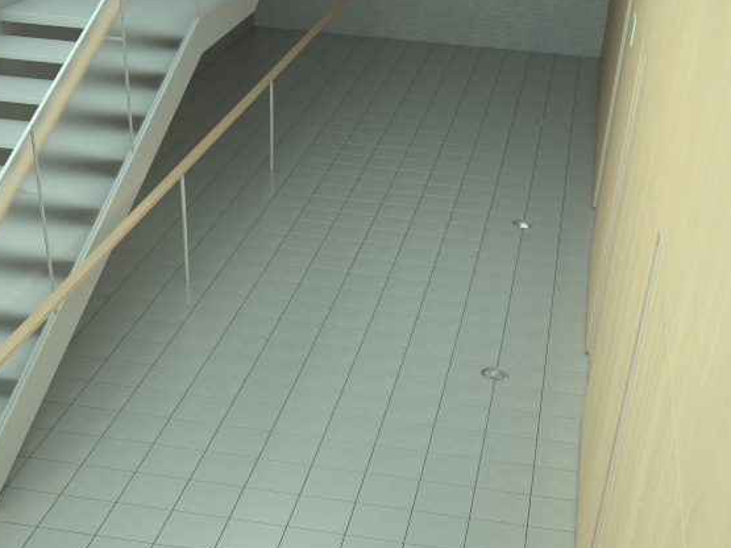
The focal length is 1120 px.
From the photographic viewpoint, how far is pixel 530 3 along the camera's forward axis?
53.1 ft

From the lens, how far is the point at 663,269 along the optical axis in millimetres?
3994

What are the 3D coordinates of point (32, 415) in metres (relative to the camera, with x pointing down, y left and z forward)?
(0.79, 1.90, 6.43)

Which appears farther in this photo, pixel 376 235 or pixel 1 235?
pixel 376 235

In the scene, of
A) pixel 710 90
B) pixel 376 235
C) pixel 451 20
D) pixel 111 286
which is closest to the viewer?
pixel 710 90

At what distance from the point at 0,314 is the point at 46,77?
4621 mm

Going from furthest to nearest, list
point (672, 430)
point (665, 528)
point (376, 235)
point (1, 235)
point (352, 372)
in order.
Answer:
point (376, 235) → point (352, 372) → point (1, 235) → point (672, 430) → point (665, 528)

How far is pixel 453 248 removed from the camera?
981cm

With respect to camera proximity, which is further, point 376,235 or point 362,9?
point 362,9

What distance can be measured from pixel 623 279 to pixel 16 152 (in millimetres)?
3162

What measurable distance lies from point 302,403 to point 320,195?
153 inches

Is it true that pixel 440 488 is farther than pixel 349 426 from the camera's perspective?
No

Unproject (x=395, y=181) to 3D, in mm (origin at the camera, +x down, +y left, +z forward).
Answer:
(-821, -286, 11295)

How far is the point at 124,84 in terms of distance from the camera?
7.71m

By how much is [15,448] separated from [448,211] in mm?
5354

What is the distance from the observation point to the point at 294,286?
8928 millimetres

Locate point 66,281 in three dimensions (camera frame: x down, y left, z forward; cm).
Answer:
(5, 171, 667)

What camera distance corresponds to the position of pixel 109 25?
24.4 ft

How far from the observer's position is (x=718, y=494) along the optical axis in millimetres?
2223

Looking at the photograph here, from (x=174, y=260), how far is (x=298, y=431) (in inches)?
111

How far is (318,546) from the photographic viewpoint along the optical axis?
5808mm

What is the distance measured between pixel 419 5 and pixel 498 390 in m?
9.83

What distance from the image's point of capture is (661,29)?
5.94 metres
